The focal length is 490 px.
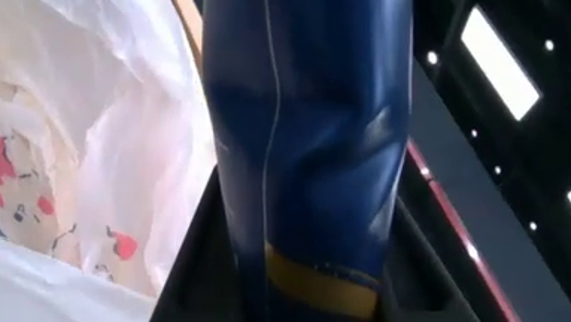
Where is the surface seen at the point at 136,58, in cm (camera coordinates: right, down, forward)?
(-11.4, -7.7, 37.0)

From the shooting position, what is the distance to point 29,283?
171 millimetres

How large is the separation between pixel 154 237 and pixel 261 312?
0.855 feet

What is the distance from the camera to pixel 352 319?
7.6cm

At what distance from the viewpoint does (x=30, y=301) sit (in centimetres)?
17.4

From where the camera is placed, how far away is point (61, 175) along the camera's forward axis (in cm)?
38.1

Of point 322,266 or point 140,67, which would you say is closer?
point 322,266

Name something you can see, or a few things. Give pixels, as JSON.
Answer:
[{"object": "pouch", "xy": [306, 67]}]

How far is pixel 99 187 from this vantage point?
14.55 inches

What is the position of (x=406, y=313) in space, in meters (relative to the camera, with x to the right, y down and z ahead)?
(0.019, 0.024, 0.078)

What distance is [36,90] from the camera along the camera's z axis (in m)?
0.401

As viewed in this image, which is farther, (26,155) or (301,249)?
(26,155)

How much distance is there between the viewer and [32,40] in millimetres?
384

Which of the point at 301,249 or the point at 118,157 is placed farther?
the point at 118,157

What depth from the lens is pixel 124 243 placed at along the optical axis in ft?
1.104

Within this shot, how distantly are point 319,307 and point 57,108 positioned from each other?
15.34 inches

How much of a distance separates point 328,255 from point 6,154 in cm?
34.5

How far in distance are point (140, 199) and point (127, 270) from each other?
56 mm
